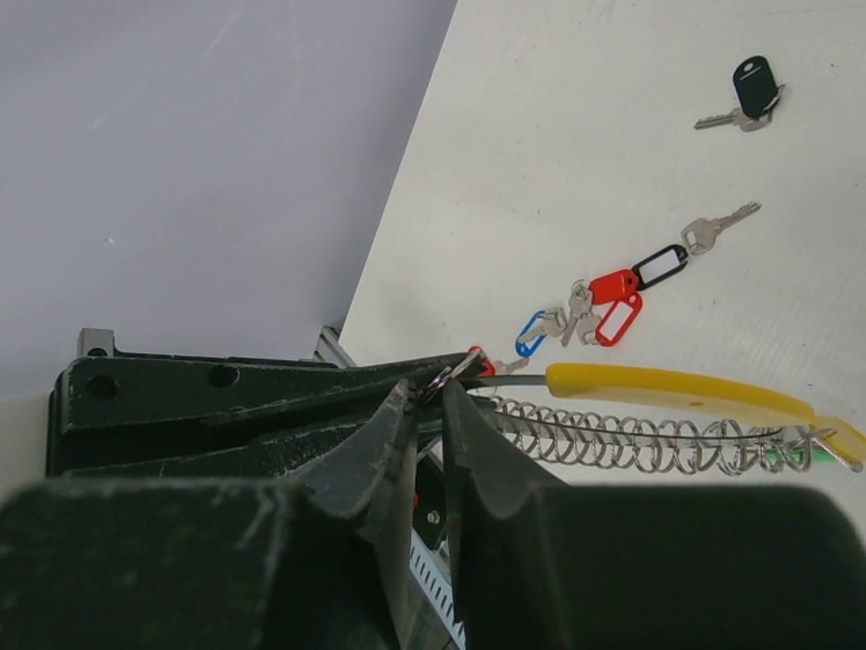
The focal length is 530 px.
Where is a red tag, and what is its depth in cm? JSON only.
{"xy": [612, 287], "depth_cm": 41.3}
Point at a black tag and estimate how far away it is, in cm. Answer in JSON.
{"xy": [755, 87], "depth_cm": 35.0}
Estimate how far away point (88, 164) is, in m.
0.594
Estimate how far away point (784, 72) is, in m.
0.342
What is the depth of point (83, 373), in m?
0.150
